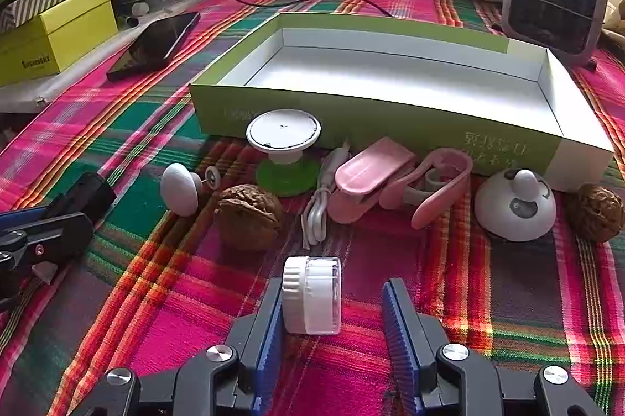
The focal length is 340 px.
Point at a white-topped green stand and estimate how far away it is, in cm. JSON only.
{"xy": [285, 147], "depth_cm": 14.2}
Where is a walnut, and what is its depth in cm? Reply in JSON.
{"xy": [248, 217], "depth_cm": 13.0}
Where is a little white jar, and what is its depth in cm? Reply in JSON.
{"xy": [312, 295], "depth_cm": 10.4}
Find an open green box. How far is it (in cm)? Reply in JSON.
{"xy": [390, 75], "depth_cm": 24.3}
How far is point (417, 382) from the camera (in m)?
0.070
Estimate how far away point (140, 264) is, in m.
0.138
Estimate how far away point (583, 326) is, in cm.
11.0
